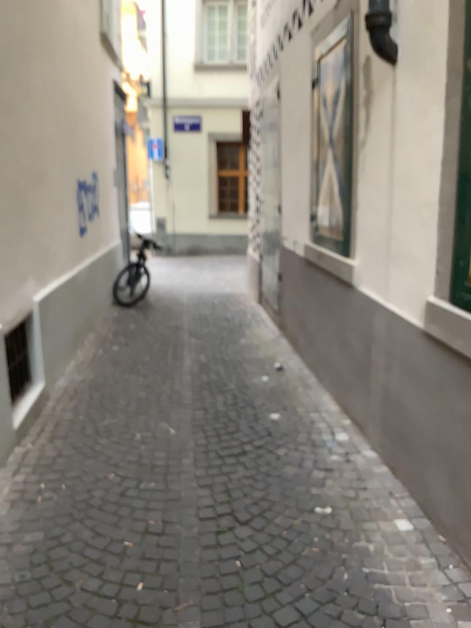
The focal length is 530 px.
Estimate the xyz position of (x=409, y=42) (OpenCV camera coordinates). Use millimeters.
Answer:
(802, -1252, 2471)

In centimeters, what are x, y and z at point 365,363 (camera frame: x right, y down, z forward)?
(78, 31, 323)

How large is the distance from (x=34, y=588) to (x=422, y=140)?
2.44m

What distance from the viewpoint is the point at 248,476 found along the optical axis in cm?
287

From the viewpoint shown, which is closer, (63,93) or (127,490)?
(127,490)

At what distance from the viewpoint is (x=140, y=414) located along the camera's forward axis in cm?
366

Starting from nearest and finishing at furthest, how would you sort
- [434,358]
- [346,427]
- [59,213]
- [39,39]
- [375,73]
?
[434,358]
[375,73]
[346,427]
[39,39]
[59,213]

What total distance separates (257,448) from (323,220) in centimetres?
185

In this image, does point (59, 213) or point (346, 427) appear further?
point (59, 213)

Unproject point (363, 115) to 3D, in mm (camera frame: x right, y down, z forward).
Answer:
(740, -1150, 3119)

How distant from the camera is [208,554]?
7.36 ft

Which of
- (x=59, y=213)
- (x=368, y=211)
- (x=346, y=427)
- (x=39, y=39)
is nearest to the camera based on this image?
(x=368, y=211)

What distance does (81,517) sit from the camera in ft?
8.05

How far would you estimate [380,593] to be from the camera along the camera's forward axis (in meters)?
2.00

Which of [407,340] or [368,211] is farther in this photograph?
[368,211]

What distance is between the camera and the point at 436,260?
2262mm

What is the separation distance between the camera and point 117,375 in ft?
14.4

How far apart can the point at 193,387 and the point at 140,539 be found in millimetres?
1913

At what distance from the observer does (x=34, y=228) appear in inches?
147

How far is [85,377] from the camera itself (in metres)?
4.27

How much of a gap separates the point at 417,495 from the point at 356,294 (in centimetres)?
134

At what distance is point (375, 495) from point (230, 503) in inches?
28.0

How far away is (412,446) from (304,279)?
2.29 meters
